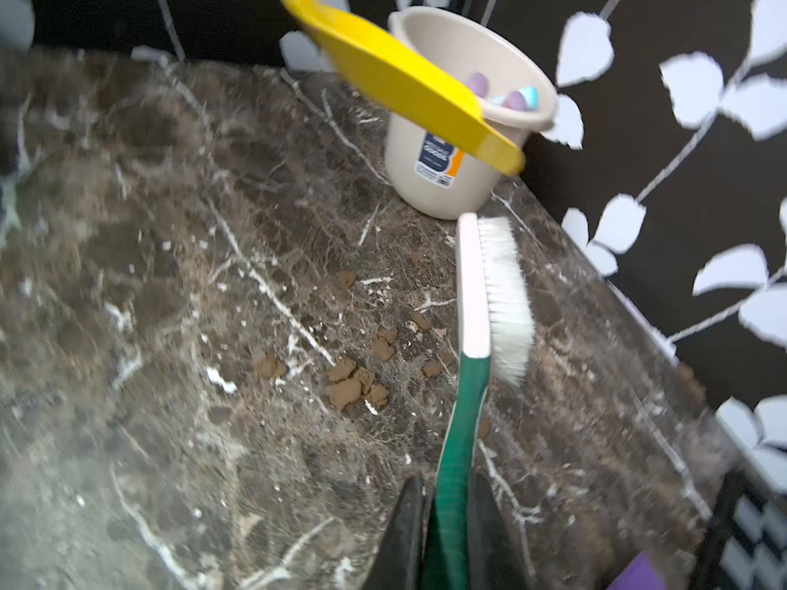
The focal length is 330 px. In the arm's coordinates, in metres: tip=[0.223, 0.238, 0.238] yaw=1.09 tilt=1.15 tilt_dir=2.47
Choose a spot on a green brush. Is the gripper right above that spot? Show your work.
Green brush: pixel (495, 316)
Where the gripper would land: (441, 491)
Offset right in the picture: about 0.019 m
Offset up in the picture: about 0.057 m
Picture right, in the arm's axes = (cos(yaw), sin(yaw)) = (cos(1.09), sin(1.09)) = (0.462, 0.887)
Picture up, in the arm's axes = (-sin(yaw), cos(yaw)) = (-0.887, 0.462)
Move = offset right * picture right + offset up * picture up = 0.019 * (0.462, 0.887) + 0.057 * (-0.887, 0.462) = (-0.042, 0.043) m
Target = tip + move = (0.223, 0.238) + (-0.042, 0.043) = (0.181, 0.281) m
Length of the move = sqrt((-0.042)^2 + 0.043^2) = 0.060 m
Lined up (within 0.02 m)? 0.060 >= 0.02, so no
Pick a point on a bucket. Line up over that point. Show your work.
Bucket: pixel (442, 181)
Where the gripper would land: (441, 491)
Offset right in the picture: about 0.056 m
Offset up in the picture: about 0.361 m
Picture right, in the arm's axes = (cos(yaw), sin(yaw)) = (cos(1.09), sin(1.09)) = (0.462, 0.887)
Picture up, in the arm's axes = (-sin(yaw), cos(yaw)) = (-0.887, 0.462)
Move = offset right * picture right + offset up * picture up = 0.056 * (0.462, 0.887) + 0.361 * (-0.887, 0.462) = (-0.294, 0.216) m
Target = tip + move = (0.223, 0.238) + (-0.294, 0.216) = (-0.071, 0.454) m
Length of the move = sqrt((-0.294)^2 + 0.216^2) = 0.365 m
Lined up already (within 0.02 m)? 0.365 >= 0.02, so no
